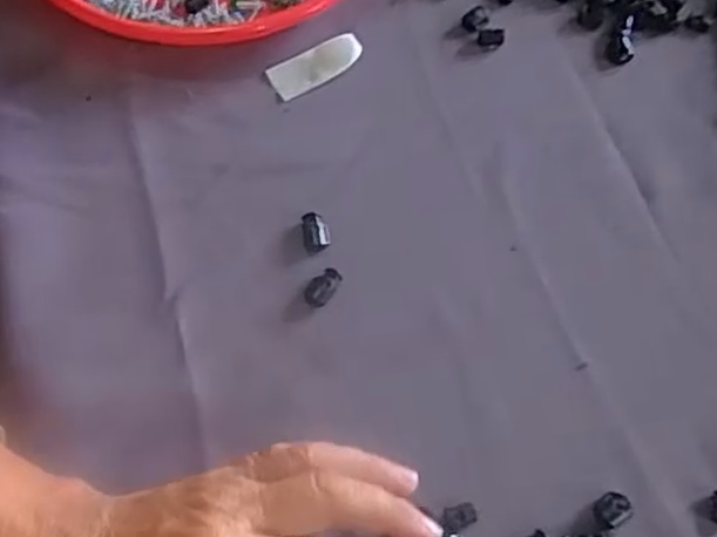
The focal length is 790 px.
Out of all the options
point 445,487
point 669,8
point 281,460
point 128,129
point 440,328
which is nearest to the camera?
point 281,460

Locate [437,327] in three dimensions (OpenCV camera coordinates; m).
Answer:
(0.038, 0.029, 0.394)

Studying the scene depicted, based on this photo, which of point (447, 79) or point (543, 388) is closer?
point (543, 388)

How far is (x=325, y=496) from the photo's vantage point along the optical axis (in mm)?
302

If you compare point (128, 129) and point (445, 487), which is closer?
point (445, 487)

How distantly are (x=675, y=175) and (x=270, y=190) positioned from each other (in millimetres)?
221

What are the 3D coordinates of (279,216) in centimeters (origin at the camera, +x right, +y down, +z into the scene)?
(-4.3, -2.8, 42.1)

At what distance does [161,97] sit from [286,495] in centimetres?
25.6

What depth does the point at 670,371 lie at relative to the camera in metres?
0.39

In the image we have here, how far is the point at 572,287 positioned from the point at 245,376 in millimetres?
170

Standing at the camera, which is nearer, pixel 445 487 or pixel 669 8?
pixel 445 487

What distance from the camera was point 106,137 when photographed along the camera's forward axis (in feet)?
1.44

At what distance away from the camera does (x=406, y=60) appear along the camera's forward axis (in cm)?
47.2

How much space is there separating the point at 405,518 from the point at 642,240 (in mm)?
206

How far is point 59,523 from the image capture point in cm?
30.2

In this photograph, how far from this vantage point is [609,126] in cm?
46.1

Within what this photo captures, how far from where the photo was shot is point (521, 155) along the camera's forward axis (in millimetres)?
444

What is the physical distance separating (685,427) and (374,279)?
15.9cm

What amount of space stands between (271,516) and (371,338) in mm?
116

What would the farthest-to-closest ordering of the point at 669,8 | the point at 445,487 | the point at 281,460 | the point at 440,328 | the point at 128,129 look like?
1. the point at 669,8
2. the point at 128,129
3. the point at 440,328
4. the point at 445,487
5. the point at 281,460

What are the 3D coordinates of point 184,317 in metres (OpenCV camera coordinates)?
(-0.087, 0.025, 0.389)

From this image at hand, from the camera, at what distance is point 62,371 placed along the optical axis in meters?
0.38

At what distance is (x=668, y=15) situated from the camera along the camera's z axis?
1.627ft
